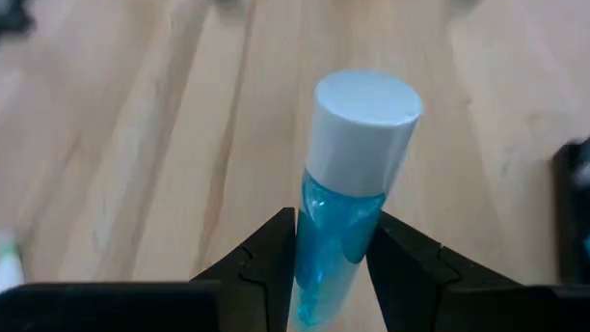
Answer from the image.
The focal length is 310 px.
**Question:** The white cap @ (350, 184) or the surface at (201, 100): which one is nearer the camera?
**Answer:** The white cap @ (350, 184).

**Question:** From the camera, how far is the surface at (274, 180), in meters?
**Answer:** 0.221 m.

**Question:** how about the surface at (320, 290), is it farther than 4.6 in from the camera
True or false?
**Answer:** False.

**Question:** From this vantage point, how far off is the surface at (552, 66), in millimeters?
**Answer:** 276 mm.

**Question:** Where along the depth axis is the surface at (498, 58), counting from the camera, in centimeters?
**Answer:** 28.1 cm.

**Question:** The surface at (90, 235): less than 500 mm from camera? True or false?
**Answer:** True.

